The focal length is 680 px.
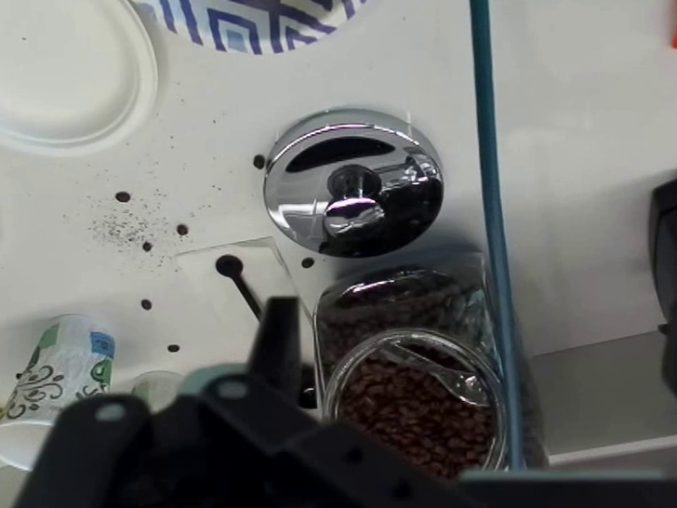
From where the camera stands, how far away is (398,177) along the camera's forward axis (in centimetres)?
46.8

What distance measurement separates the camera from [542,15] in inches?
15.63

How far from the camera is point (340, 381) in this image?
0.457m

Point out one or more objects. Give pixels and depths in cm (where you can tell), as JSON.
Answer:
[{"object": "long teal cable", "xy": [485, 121]}, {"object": "brown coffee beans", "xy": [392, 423], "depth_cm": 53.7}, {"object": "square-sided clear glass jar", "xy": [398, 296]}, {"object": "blue-and-white patterned bowl", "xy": [259, 18], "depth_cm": 37.6}, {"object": "silver metal spoon", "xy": [466, 385], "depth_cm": 49.6}]

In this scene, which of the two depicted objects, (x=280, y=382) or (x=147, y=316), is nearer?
(x=280, y=382)

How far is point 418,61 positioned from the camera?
42.0cm

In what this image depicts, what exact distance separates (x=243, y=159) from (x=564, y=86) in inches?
8.60

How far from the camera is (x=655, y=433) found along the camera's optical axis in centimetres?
56.9

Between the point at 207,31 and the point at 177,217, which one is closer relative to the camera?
the point at 207,31

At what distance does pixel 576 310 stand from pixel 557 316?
0.056 feet

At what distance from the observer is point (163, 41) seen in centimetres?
41.1

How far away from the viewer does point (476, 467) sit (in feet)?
1.764

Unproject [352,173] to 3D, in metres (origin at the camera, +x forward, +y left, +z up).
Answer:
(0.470, -0.010, 0.055)

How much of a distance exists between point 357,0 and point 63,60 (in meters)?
0.190

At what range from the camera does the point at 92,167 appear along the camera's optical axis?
0.484m

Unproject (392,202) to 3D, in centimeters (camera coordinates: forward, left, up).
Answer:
(48.4, -3.9, 3.7)

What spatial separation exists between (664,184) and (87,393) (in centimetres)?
47.5

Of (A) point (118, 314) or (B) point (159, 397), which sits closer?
(A) point (118, 314)
